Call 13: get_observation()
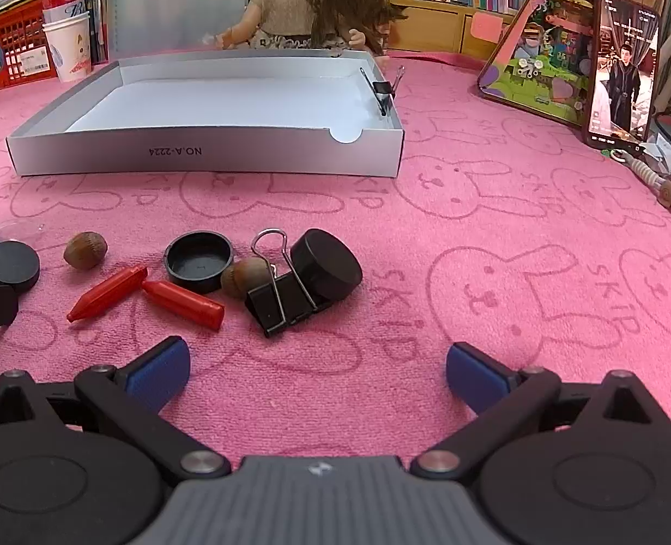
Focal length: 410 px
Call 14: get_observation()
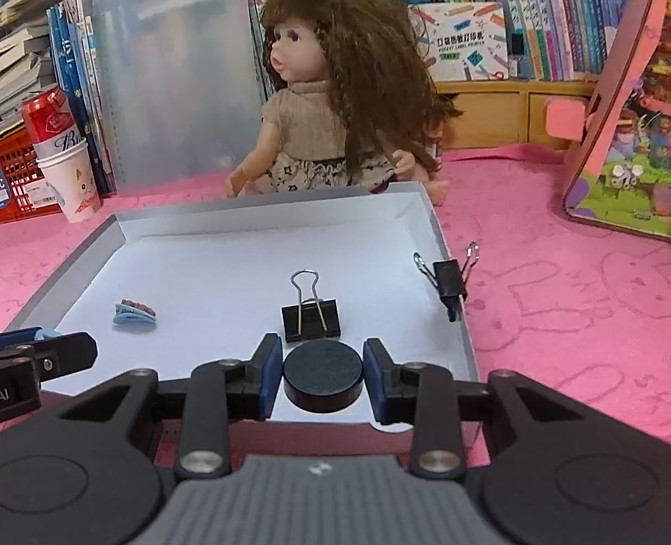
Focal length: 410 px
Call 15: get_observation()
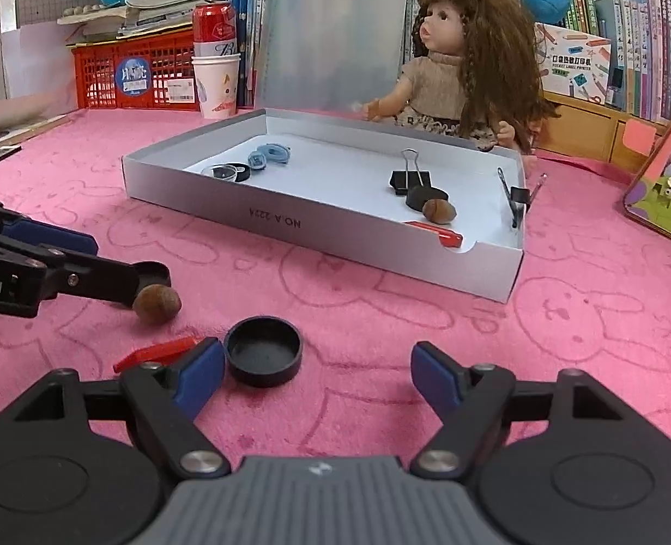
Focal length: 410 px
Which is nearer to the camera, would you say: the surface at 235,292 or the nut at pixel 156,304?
the nut at pixel 156,304

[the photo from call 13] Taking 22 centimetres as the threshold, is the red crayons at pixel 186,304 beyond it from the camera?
no

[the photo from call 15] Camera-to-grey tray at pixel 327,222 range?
~23.7 centimetres

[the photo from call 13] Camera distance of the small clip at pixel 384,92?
~29.8 centimetres

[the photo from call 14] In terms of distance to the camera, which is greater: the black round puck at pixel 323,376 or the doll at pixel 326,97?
the doll

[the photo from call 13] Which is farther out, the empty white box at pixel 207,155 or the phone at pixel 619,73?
the phone

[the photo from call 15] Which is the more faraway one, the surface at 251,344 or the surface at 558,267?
the surface at 558,267

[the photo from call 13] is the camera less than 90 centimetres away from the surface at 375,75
yes

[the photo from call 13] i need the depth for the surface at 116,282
~16.8 centimetres

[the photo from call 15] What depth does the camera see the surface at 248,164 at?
~35.8 centimetres

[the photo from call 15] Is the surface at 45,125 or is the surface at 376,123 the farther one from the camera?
the surface at 45,125

